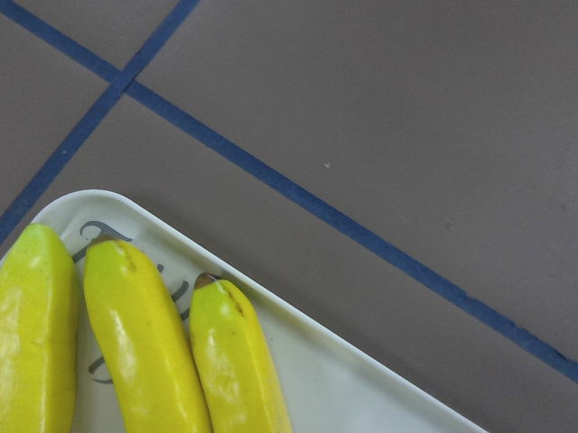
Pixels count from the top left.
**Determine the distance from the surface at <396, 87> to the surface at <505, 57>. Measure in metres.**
0.075m

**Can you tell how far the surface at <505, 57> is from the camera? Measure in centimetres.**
26.3cm

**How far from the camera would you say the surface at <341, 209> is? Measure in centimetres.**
23.9cm

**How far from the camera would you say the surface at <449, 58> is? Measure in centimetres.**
26.0cm

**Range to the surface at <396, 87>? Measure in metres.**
0.255m

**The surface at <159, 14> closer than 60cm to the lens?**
yes

